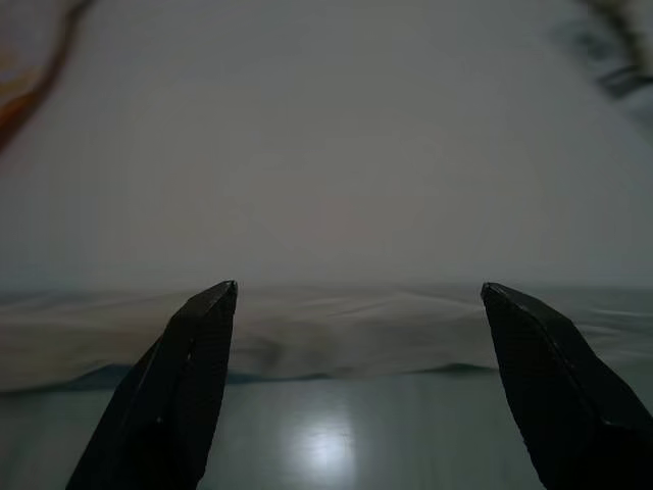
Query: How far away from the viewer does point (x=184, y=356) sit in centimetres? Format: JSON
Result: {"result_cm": 7.6}
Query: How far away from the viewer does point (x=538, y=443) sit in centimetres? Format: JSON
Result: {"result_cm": 8.2}
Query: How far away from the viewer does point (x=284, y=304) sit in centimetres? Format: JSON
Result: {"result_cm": 32.1}
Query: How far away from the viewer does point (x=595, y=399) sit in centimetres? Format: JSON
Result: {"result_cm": 6.8}
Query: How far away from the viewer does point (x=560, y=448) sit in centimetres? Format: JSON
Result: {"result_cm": 7.4}
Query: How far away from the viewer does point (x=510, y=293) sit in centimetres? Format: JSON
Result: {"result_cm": 10.1}
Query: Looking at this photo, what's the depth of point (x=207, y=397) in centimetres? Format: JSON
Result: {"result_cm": 8.4}
